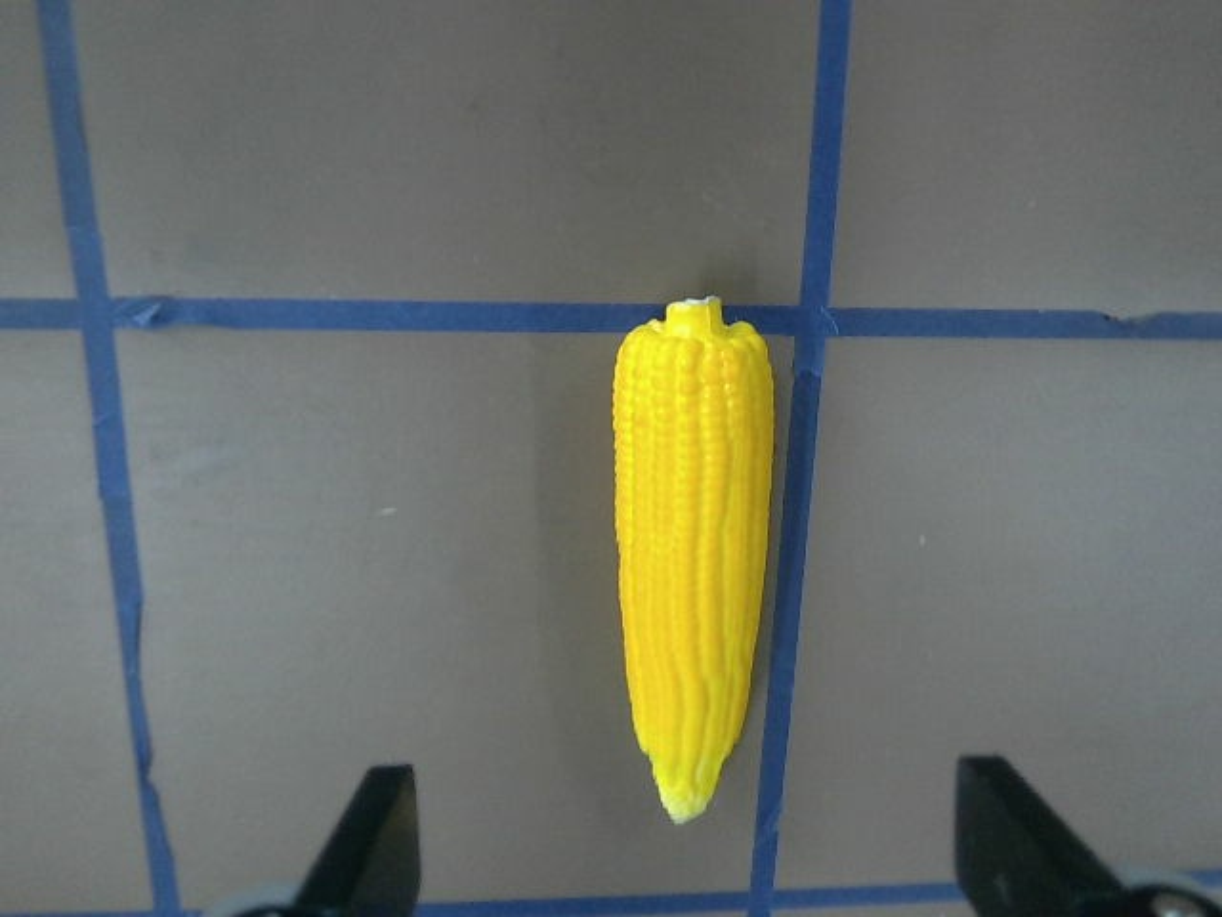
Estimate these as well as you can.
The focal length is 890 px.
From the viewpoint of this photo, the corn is 27.3 cm away.
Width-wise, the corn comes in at 4.8 cm.
